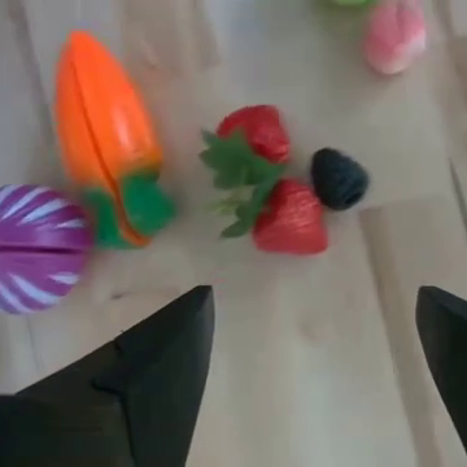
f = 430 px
If I poke the right side of the dark berry, as seen in the image, does it move closer to the carrot? Answer in JSON.
Answer: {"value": "yes"}
To tap the carrot on the edge farthest from the gripper, which edge should the gripper aim for, left or right as seen by the camera? Answer in JSON.
Answer: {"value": "left"}
Hooking the dark berry and towing it rightward across the picture would take it which way, away from the centre or toward the centre? Answer in JSON.
Answer: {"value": "away from the centre"}
